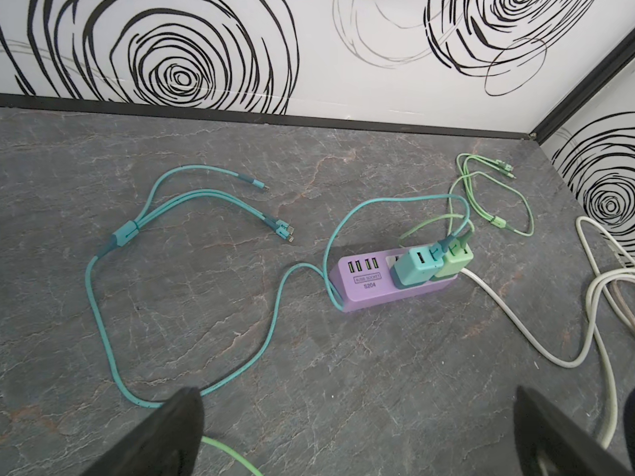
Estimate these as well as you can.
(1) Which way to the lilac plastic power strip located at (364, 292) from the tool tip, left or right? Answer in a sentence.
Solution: Relative to the gripper, the lilac plastic power strip located at (364, 292) is on the right.
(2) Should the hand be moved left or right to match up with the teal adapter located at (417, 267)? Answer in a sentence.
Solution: To center on the teal adapter located at (417, 267), the arm must translate right.
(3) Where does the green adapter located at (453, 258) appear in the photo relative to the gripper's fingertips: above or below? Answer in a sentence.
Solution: In the photo, the green adapter located at (453, 258) is above the gripper's fingertips.
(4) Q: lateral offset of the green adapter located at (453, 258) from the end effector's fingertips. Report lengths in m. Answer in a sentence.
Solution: The lateral move that lines the hand up with the green adapter located at (453, 258) is 0.110 metres to the right.
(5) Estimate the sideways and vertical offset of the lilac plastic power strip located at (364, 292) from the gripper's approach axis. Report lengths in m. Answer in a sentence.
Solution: The gripper should go 0.010 metres to the right and 0.147 metres down.
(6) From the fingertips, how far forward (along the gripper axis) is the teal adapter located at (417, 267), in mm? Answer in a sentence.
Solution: In the pointing direction, the distance still to close between the jaws and the teal adapter located at (417, 267) is 222 millimetres.
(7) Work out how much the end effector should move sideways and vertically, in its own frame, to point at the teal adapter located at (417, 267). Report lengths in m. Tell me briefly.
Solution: Go 0.064 metres to the right and 0.116 metres down.
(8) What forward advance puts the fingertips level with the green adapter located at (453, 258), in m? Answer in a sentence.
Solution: The along-axis distance from the fingertips to the green adapter located at (453, 258) works out to 0.250 metres.
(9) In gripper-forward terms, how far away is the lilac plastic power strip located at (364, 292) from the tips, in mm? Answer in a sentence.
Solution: The remaining forward travel before the fingers are even with the lilac plastic power strip located at (364, 292) is 223 millimetres.
